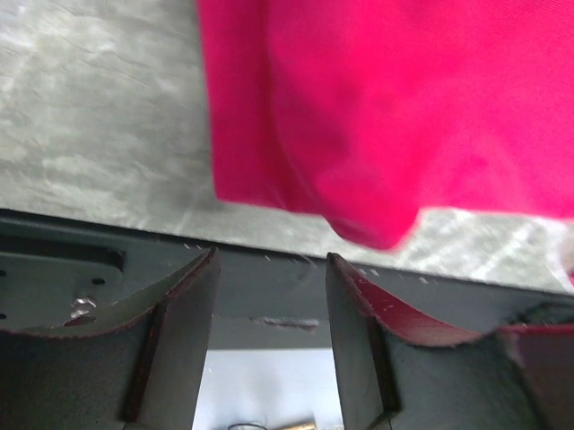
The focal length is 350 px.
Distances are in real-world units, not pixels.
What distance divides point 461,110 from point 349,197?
0.223 feet

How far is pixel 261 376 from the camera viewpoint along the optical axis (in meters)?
0.37

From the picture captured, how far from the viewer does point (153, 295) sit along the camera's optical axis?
9.4 centimetres

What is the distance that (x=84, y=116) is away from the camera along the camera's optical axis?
0.394 ft

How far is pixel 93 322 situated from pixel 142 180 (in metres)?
0.08

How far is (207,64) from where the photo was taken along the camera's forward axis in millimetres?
114

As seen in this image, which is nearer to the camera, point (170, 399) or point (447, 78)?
point (170, 399)

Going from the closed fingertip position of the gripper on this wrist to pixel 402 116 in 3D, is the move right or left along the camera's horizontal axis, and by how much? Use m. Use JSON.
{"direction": "right", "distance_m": 0.051}

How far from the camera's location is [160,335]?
3.24 inches

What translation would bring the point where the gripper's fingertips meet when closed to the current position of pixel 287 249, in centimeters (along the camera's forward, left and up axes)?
(5.5, -0.7, -0.1)

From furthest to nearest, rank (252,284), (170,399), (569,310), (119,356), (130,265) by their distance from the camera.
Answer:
(569,310), (252,284), (130,265), (170,399), (119,356)

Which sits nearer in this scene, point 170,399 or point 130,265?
point 170,399

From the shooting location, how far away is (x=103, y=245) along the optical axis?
0.17 meters

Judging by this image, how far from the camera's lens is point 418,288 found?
0.915 ft

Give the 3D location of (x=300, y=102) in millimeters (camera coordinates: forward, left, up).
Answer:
(121, -5, 40)

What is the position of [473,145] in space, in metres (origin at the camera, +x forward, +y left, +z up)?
(0.165, -0.089, 0.034)

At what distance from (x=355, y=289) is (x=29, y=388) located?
0.249ft

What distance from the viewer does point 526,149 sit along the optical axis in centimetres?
17.5

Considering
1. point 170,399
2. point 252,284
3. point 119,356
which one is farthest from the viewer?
point 252,284

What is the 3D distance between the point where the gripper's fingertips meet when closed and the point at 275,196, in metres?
0.03

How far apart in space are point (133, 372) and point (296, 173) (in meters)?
0.08

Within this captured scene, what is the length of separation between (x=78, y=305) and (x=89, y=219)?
0.199ft

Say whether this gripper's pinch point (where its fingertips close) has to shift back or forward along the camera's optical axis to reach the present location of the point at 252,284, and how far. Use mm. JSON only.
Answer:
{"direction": "forward", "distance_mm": 70}

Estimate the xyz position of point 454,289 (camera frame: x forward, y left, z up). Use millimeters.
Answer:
(297, -143, -62)

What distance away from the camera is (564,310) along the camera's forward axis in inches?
15.36

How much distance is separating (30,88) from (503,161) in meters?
0.20
